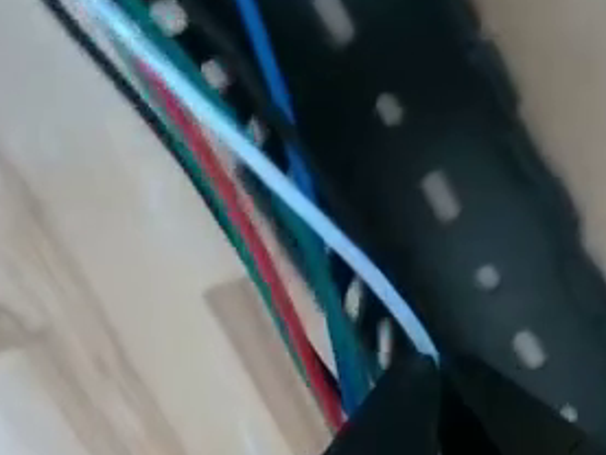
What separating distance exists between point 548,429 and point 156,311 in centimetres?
14.8

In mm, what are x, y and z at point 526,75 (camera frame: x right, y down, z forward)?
(53, -36, 166)

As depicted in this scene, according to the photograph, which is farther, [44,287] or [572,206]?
[44,287]

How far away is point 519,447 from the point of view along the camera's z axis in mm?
70

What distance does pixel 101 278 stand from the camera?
20.3 centimetres

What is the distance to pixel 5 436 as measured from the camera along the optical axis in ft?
0.76

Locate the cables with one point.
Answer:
(254, 162)

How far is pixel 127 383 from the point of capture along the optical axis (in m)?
0.22

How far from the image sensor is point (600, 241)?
17.9 cm

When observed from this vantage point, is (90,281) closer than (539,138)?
No

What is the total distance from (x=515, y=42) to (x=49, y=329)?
0.15m

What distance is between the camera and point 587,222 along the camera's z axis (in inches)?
6.99

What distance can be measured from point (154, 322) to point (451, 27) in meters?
0.11

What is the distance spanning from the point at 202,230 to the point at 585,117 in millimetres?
103

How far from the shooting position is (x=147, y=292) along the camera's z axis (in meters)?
0.20

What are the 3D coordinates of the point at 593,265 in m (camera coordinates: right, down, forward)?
(0.077, 0.010, 0.180)

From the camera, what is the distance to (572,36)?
16.2 centimetres
